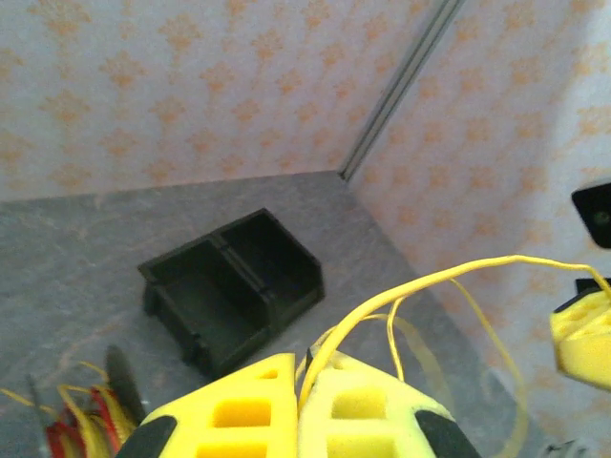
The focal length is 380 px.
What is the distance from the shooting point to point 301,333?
1.992ft

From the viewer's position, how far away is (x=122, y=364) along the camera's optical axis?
0.31m

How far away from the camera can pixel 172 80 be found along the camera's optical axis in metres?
0.56

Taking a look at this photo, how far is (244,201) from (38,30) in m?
0.42

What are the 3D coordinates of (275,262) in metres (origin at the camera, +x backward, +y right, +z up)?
(-0.671, -0.045, -0.059)

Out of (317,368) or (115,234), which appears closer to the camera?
(317,368)

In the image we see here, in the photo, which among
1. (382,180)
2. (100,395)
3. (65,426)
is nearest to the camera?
(65,426)

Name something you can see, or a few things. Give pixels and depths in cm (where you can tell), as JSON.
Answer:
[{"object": "bin", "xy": [229, 286], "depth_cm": 57.2}, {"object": "cable", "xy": [430, 281]}]

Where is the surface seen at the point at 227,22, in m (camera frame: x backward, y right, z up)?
(-0.537, -0.105, 0.299)

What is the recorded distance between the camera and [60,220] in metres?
0.58

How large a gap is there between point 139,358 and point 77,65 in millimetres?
388

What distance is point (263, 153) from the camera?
0.79 meters

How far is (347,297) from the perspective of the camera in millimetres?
696

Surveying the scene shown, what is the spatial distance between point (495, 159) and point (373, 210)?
325 millimetres

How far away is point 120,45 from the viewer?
48.7cm

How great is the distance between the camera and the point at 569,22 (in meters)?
0.58

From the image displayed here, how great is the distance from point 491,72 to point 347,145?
35.0cm

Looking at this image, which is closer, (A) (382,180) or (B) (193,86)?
(B) (193,86)
